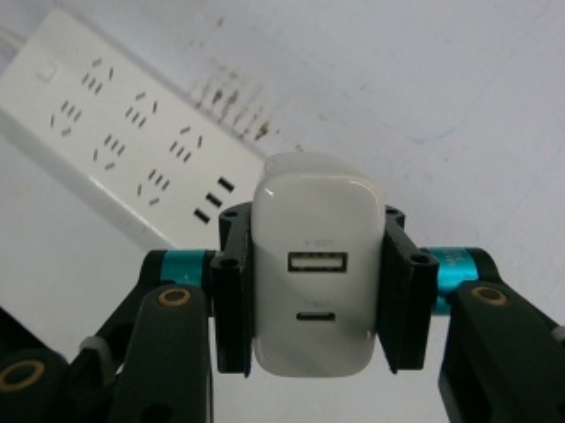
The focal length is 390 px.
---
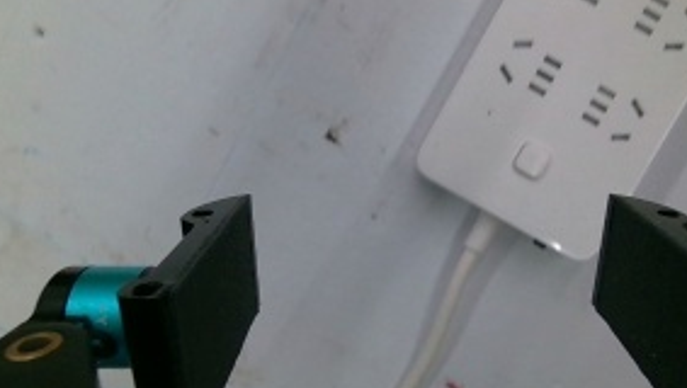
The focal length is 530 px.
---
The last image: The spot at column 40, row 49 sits 0.27 m from the camera.
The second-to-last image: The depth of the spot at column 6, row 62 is 0.30 m.
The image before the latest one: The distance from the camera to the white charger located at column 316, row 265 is 0.09 m.
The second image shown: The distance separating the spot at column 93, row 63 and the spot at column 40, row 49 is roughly 0.03 m.
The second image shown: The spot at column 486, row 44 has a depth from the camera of 0.22 m.
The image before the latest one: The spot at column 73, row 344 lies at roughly 0.29 m from the camera.
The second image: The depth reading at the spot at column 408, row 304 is 0.25 m.
